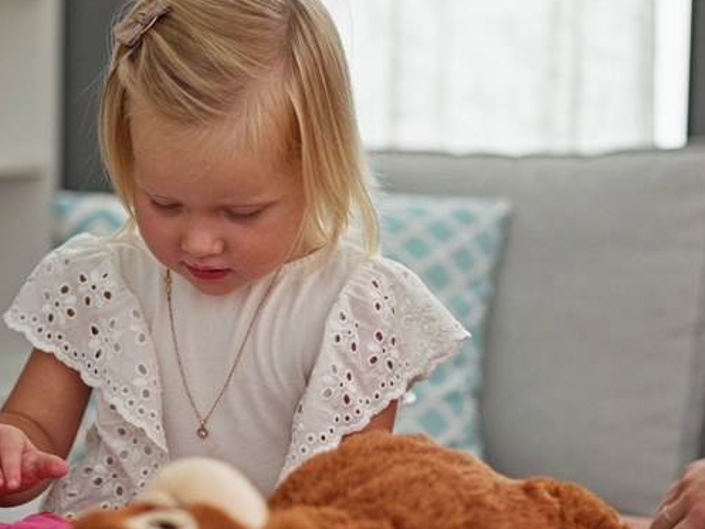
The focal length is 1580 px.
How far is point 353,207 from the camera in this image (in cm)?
139

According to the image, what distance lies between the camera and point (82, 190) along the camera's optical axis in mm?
3162

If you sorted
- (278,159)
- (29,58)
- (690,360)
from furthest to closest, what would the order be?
(29,58) > (690,360) > (278,159)

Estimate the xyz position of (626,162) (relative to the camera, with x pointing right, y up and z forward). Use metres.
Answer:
(0.40, 0.15, 2.32)

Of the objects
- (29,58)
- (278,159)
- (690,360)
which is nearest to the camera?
(278,159)

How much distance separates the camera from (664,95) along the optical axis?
273cm

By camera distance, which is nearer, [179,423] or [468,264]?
[179,423]

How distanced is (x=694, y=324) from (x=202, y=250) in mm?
1149

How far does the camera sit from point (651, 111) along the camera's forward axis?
8.78 feet

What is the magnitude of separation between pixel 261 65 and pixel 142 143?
11 centimetres

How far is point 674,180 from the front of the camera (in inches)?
89.4

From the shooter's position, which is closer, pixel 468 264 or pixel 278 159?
pixel 278 159

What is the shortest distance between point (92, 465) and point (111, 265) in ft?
0.60

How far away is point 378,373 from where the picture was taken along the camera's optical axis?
1.34 m

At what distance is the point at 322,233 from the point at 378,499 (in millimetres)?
526

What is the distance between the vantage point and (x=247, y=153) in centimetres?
124

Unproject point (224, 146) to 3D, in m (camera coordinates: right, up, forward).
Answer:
(-0.10, 0.09, 1.23)

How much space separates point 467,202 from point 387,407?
1.03 m

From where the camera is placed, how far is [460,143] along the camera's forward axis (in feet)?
9.37

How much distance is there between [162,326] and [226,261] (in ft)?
0.54

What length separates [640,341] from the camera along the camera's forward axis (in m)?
2.22

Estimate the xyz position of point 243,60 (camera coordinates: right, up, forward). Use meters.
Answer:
(-0.09, 0.16, 1.26)
